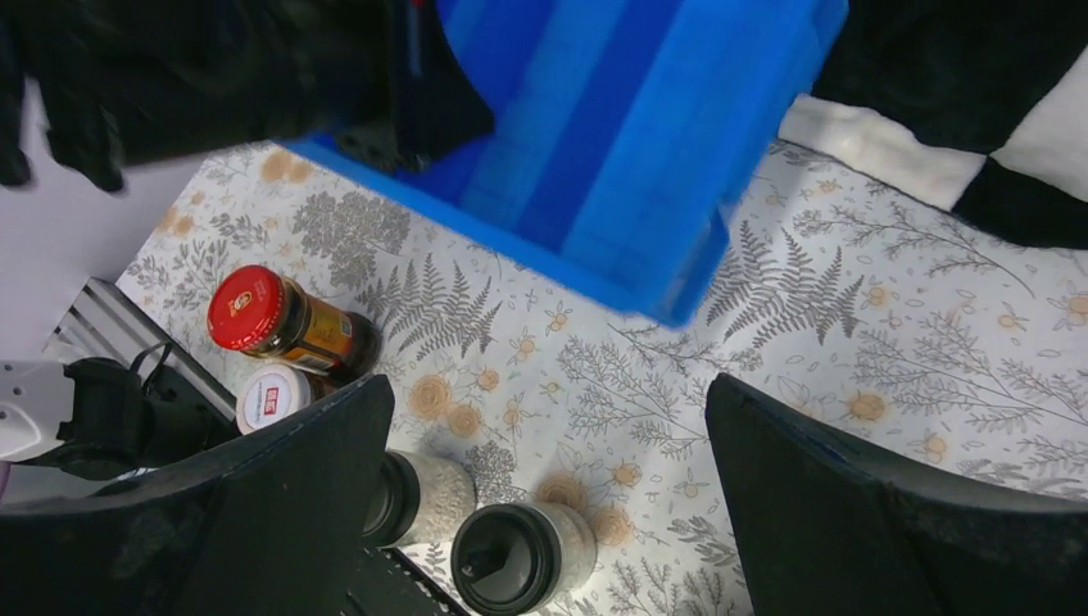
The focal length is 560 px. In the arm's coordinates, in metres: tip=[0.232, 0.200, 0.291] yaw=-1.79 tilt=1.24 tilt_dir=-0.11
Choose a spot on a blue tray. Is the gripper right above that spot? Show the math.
Blue tray: pixel (621, 128)
Going straight down, the gripper lands at: (675, 466)
Offset right in the picture ≈ 0.002 m
Offset up in the picture ≈ 0.182 m
Picture right, in the arm's axes = (cos(yaw), sin(yaw)) = (cos(-1.79), sin(-1.79)) = (-0.217, -0.976)
Picture up, in the arm's axes = (-sin(yaw), cos(yaw)) = (0.976, -0.217)
Move = offset right * picture right + offset up * picture up = 0.002 * (-0.217, -0.976) + 0.182 * (0.976, -0.217) = (0.177, -0.041) m
Goal = tip + move = (0.232, 0.200) + (0.177, -0.041) = (0.409, 0.159) m
Distance to move = sqrt(0.177^2 + (-0.041)^2) = 0.182 m
Lined up (within 0.02 m)? 0.182 >= 0.02, so no
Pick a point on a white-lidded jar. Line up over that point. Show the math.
White-lidded jar: pixel (281, 390)
Going straight down, the gripper lands at: (675, 466)
Offset right in the picture ≈ -0.277 m
Offset up in the picture ≈ 0.055 m
Picture right, in the arm's axes = (cos(yaw), sin(yaw)) = (cos(-1.79), sin(-1.79)) = (-0.217, -0.976)
Picture up, in the arm's axes = (-sin(yaw), cos(yaw)) = (0.976, -0.217)
Move = offset right * picture right + offset up * picture up = -0.277 * (-0.217, -0.976) + 0.055 * (0.976, -0.217) = (0.114, 0.258) m
Goal = tip + move = (0.232, 0.200) + (0.114, 0.258) = (0.346, 0.458) m
Distance to move = sqrt(0.114^2 + 0.258^2) = 0.282 m
Lined up to begin with (within 0.02 m)? 0.282 >= 0.02, so no
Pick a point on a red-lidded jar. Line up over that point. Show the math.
Red-lidded jar: pixel (270, 321)
Going straight down, the gripper lands at: (675, 466)
Offset right in the picture ≈ -0.261 m
Offset up in the picture ≈ 0.097 m
Picture right, in the arm's axes = (cos(yaw), sin(yaw)) = (cos(-1.79), sin(-1.79)) = (-0.217, -0.976)
Picture up, in the arm's axes = (-sin(yaw), cos(yaw)) = (0.976, -0.217)
Move = offset right * picture right + offset up * picture up = -0.261 * (-0.217, -0.976) + 0.097 * (0.976, -0.217) = (0.151, 0.234) m
Goal = tip + move = (0.232, 0.200) + (0.151, 0.234) = (0.383, 0.434) m
Distance to move = sqrt(0.151^2 + 0.234^2) = 0.278 m
Lined up to begin with (within 0.02 m)? 0.278 >= 0.02, so no
